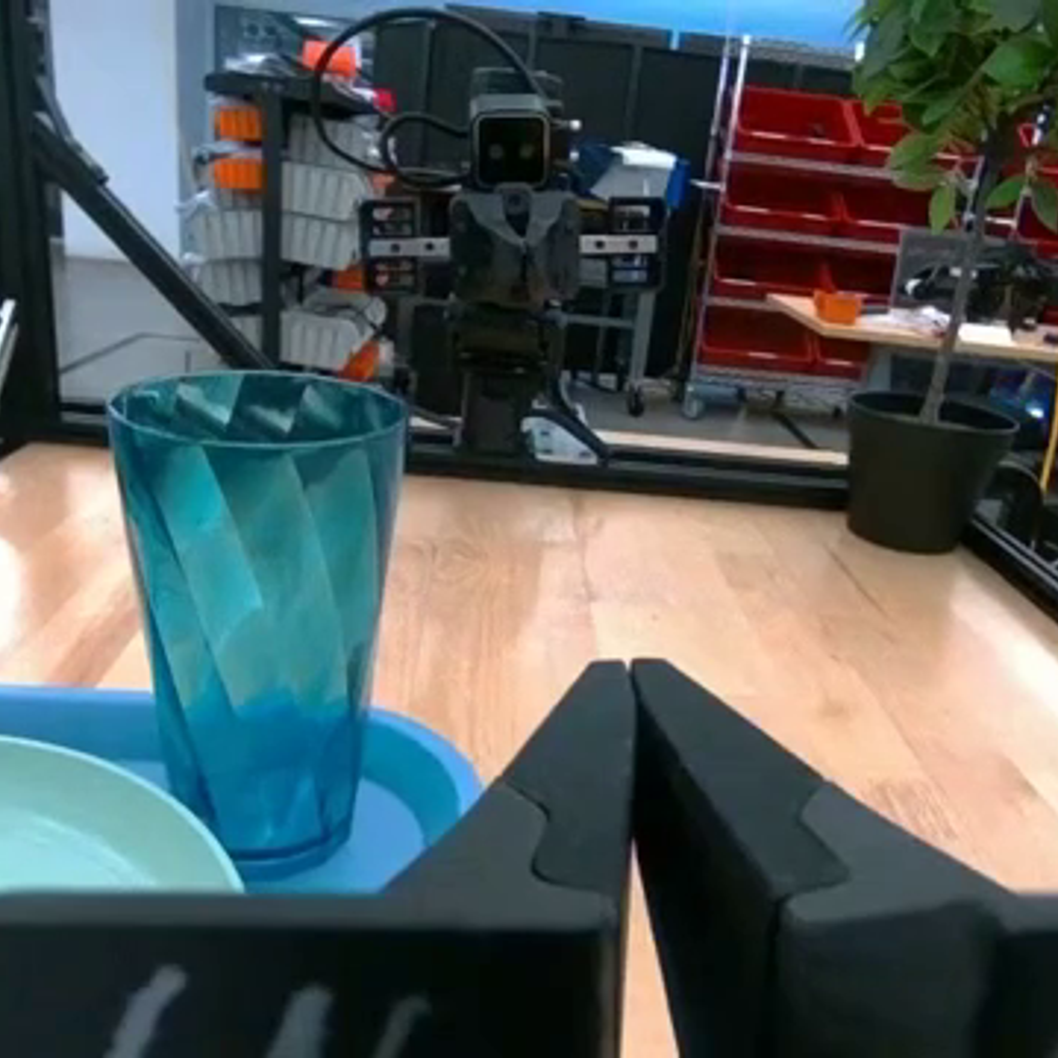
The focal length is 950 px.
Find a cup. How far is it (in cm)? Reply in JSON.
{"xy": [254, 451], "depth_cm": 25.5}
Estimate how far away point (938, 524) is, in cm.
69.1
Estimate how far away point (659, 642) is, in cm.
52.2
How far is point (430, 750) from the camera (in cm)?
36.3
